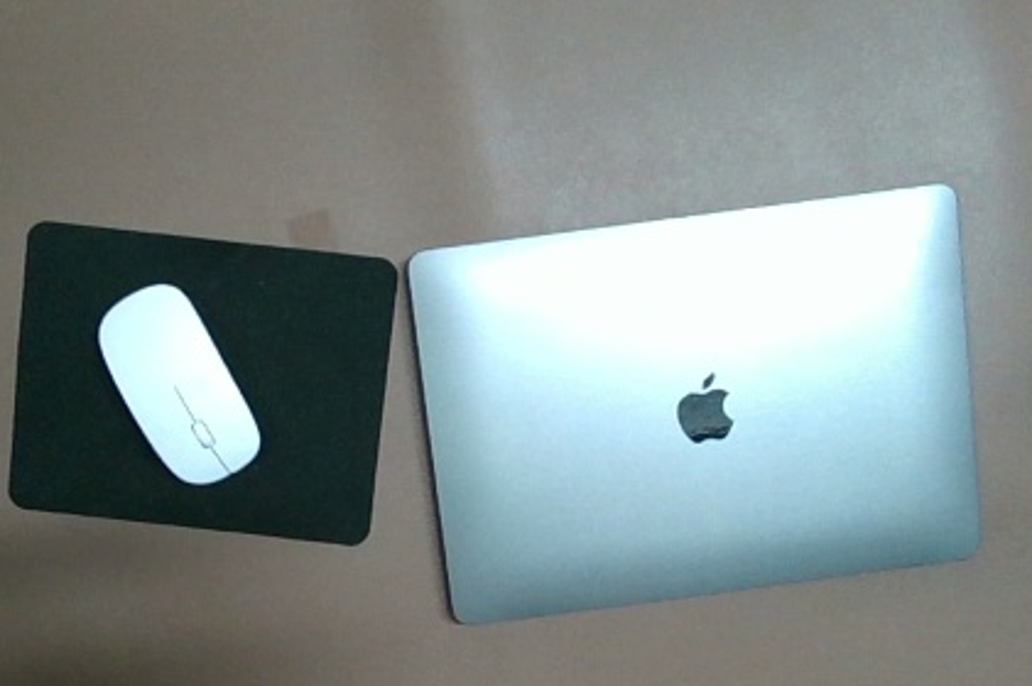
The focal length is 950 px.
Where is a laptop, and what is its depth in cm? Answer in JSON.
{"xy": [717, 403], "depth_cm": 52.5}
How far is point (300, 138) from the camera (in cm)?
51.7
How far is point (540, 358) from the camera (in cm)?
52.3
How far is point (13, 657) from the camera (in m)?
0.546
